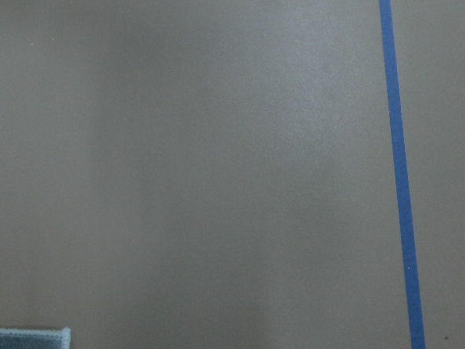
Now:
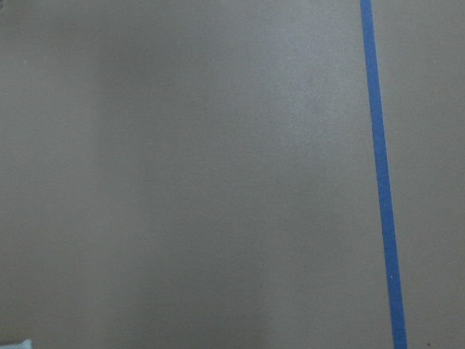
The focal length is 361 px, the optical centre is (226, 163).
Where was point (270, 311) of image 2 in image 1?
[282, 303]
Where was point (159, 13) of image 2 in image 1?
out of view
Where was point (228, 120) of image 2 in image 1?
[241, 106]
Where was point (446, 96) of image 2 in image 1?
out of view
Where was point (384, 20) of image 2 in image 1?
[403, 7]
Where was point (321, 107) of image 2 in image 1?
[337, 94]
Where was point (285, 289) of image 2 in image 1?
[298, 281]
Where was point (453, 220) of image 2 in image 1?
out of view
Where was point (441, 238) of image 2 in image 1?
[460, 230]
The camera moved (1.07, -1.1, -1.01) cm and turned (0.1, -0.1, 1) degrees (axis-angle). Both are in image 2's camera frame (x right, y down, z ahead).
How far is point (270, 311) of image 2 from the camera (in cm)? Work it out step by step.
In image 1: (282, 303)
Lens distortion: small
Without the rotation = (282, 303) rotated by (-0.1, 0.1, -1) degrees = (285, 303)
Parallax in x = 285 - 270 = 15 px
Pixels from centre = 285 - 226 = 59 px
Depth = (focal length * move right - pixels from centre * move ahead) / parallax = (361 * 1.07 - 59 * (-1.01)) / 15 = (386.27 - (-59.59)) / 15 = 445.86 / 15 = 29.7 cm
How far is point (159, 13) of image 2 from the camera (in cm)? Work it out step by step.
In image 1: out of view, so can't triangulate
Depth: about 36.0 cm
